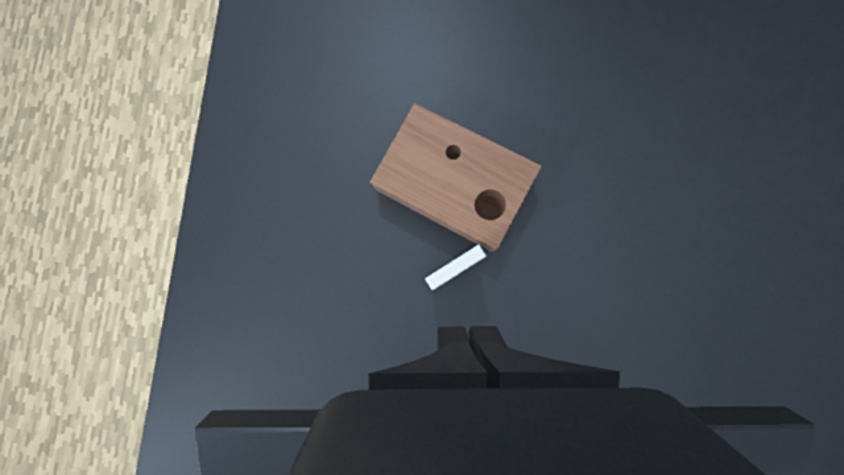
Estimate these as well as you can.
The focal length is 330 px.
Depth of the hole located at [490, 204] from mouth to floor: 2.2 cm
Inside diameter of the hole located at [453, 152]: 1.1 cm
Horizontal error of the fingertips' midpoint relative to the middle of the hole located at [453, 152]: 10.2 cm
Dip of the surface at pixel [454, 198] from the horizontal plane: 0 deg
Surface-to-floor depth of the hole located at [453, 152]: 1.6 cm
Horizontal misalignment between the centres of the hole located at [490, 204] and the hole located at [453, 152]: 4.4 cm
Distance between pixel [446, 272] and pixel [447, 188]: 6.3 cm
